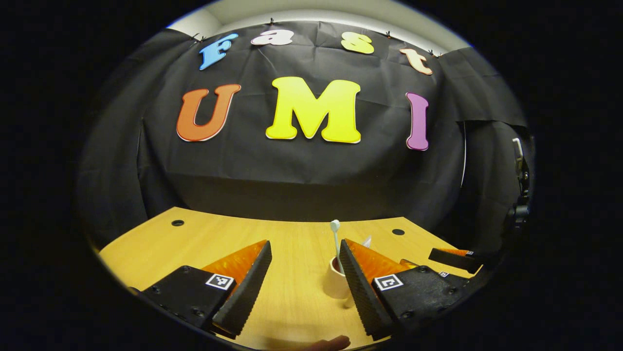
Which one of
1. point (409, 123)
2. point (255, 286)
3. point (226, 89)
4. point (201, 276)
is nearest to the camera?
point (201, 276)

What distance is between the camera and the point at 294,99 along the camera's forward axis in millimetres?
485

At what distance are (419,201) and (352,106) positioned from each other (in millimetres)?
526

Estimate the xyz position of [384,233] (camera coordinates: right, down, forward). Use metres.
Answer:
(0.258, 0.208, 0.459)

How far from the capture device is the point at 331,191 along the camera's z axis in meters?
0.554

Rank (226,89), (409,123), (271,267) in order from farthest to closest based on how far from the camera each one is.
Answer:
(409,123)
(226,89)
(271,267)

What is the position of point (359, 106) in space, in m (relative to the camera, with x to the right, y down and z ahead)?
(0.195, -0.321, 0.515)

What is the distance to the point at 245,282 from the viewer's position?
0.233 feet

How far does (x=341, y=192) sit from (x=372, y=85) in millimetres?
532

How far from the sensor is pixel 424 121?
504mm

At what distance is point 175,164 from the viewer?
0.443 m

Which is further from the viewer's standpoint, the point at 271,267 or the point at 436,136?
the point at 436,136

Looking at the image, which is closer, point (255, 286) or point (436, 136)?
point (255, 286)

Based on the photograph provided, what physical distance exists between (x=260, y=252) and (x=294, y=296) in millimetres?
202

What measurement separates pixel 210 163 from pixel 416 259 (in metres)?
0.742

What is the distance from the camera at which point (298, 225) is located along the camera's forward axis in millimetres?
516

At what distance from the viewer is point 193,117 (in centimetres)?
43.7

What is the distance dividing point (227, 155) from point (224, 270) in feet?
1.610

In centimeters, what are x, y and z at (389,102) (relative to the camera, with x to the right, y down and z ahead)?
(34.2, -37.4, 52.1)

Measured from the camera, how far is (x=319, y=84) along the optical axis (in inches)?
19.10

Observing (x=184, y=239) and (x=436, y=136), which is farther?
(x=436, y=136)

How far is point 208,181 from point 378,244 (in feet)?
2.009

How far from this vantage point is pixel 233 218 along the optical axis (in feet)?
1.668
